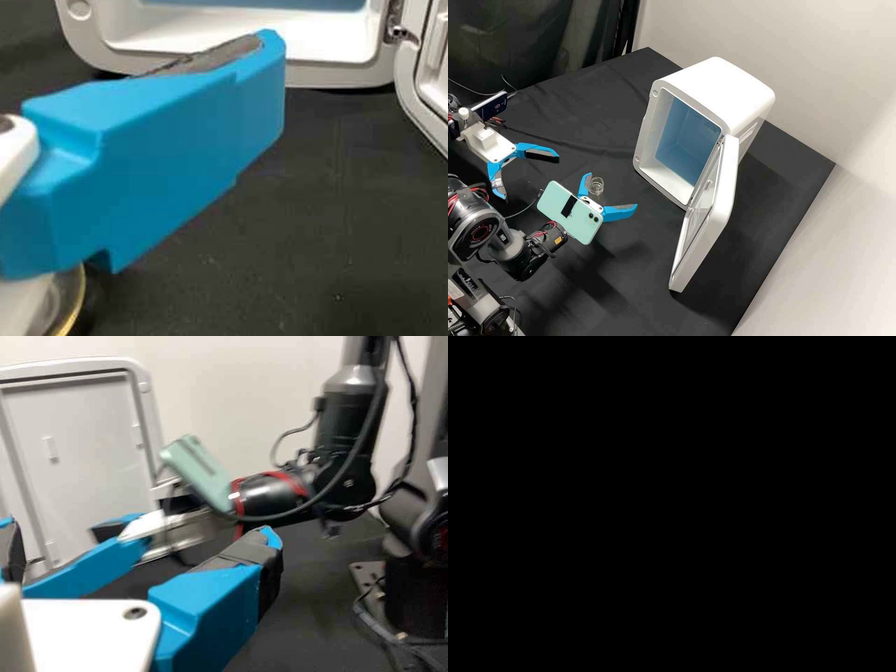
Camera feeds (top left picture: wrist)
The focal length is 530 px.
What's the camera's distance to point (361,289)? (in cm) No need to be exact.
About 27 cm
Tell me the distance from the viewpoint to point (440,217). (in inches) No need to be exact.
About 12 in
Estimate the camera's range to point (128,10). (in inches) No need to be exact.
About 18 in
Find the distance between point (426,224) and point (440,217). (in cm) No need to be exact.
About 1 cm
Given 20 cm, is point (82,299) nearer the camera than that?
No
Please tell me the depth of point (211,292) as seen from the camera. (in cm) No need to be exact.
About 28 cm
